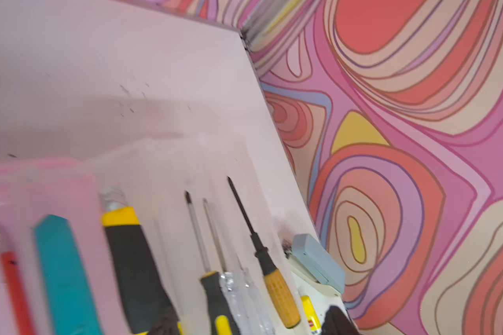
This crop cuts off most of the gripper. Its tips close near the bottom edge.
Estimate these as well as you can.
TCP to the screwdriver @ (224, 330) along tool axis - 0.082 meters.
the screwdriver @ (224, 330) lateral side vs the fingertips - Left.
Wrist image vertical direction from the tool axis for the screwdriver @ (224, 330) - Down.
